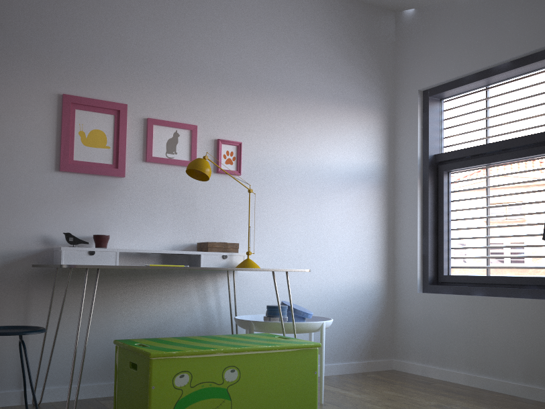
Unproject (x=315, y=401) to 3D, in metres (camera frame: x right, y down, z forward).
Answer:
(0.20, 0.89, 2.64)

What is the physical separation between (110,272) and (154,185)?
59 centimetres

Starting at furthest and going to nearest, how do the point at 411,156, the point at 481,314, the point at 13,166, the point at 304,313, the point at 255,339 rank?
the point at 411,156, the point at 481,314, the point at 304,313, the point at 13,166, the point at 255,339

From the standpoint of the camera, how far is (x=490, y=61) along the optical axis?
4.00 m

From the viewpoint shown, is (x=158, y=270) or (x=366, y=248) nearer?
(x=158, y=270)

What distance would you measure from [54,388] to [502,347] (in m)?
2.71

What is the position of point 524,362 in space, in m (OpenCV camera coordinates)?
(1.54, 0.96, 3.58)

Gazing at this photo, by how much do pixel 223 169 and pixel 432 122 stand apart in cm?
169

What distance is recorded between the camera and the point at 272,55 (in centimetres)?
419

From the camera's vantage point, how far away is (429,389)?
147 inches

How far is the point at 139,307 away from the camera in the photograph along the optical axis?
11.6ft

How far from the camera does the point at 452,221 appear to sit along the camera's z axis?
4.38m

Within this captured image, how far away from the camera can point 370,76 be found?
465 centimetres

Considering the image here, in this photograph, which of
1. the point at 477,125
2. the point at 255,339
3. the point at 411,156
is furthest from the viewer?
the point at 411,156

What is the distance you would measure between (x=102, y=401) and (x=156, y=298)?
67cm

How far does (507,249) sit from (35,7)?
327 cm

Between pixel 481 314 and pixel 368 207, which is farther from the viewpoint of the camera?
pixel 368 207

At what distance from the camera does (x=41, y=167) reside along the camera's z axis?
3320mm

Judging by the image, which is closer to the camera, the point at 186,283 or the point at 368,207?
the point at 186,283

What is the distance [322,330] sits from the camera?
3.33 metres

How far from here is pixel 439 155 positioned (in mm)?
4460

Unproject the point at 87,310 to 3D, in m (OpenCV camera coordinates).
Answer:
(-1.06, 0.61, 3.38)

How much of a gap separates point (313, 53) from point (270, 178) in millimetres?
1010
